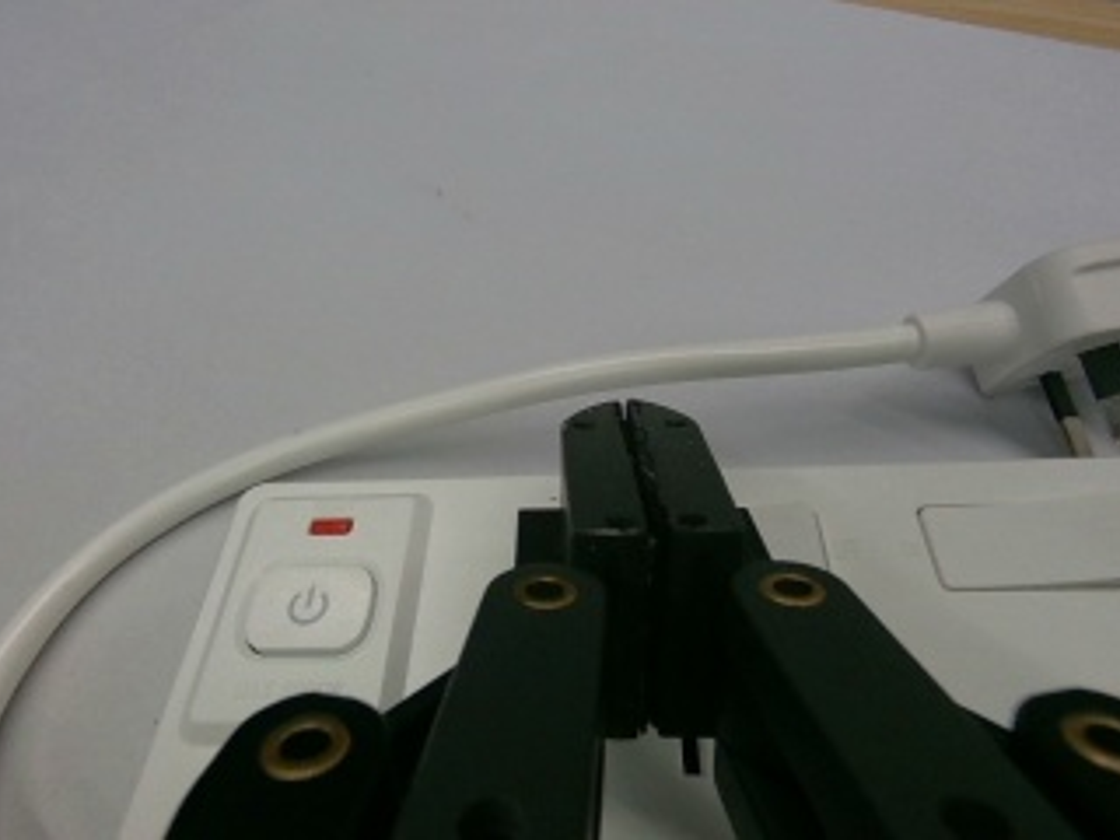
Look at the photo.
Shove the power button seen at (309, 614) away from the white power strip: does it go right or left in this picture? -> Left.
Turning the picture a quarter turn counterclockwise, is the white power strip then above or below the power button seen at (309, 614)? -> Above.
